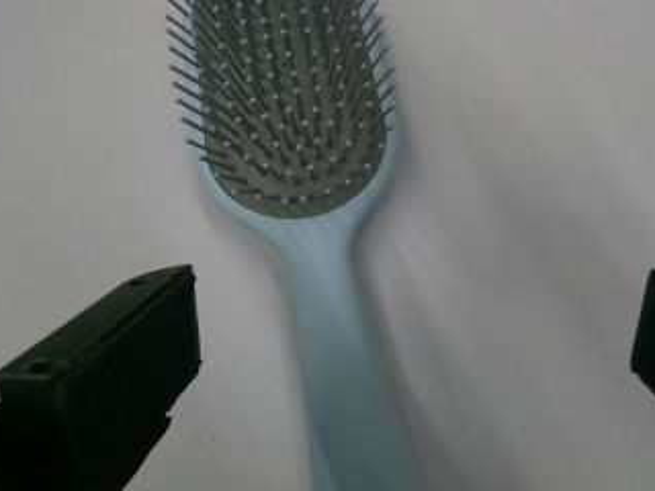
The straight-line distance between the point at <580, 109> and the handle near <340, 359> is 13.2cm.
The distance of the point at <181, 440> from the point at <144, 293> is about 9.3cm.
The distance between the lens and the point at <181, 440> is 15.1cm.
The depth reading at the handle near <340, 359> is 14.7cm.
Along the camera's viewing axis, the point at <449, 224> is 16.0cm out.
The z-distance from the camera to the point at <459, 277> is 15.5cm.
